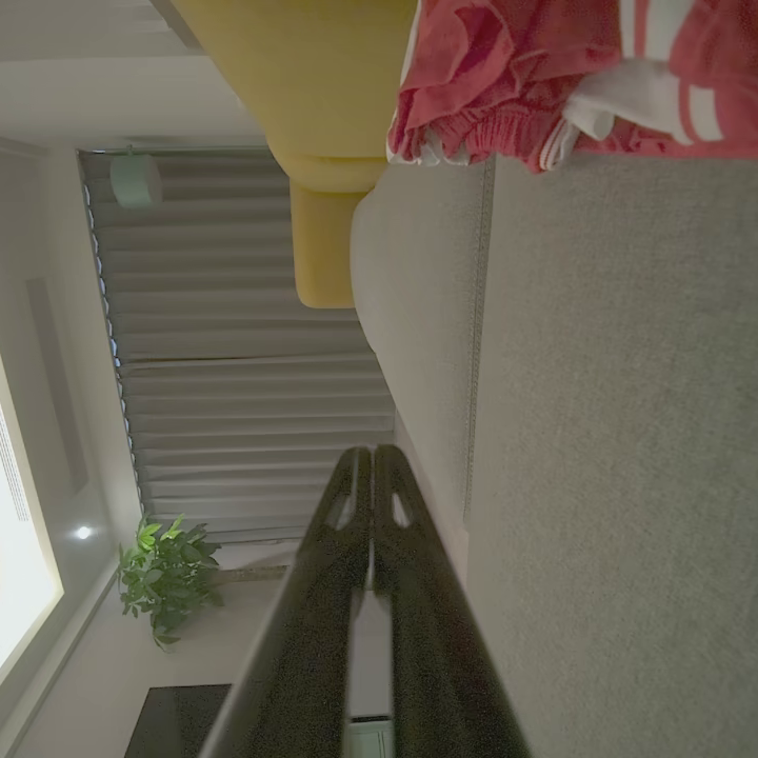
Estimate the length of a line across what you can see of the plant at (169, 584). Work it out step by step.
True size ≈ 70.8 cm
Edges: (166, 531), (174, 641)
Apparent size = sqrt((174 - 166)^2 + (641 - 531)^2) = 110 px
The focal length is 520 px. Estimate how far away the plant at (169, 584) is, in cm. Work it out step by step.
Depth = focal length * true size / apparent size = 520 * 70.8 / 110 = 334.7 cm
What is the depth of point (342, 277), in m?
2.817
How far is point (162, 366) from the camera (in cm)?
380.7
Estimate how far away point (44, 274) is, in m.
3.386
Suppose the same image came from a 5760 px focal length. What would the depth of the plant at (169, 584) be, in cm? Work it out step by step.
Depth = focal length * true size / apparent size = 5760 * 70.8 / 110 = 3707.3 cm
